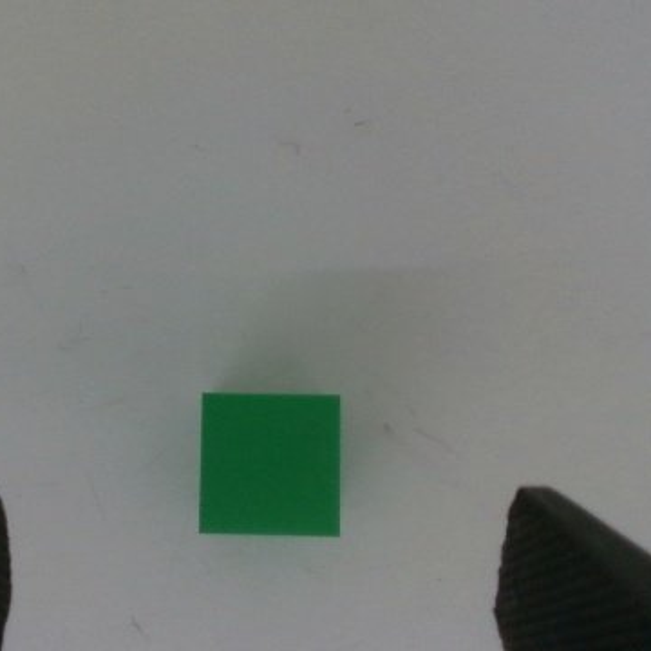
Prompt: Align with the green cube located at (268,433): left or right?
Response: Pretty sure it's right.

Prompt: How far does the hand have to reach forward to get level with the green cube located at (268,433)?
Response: Estimated 15.5 cm.

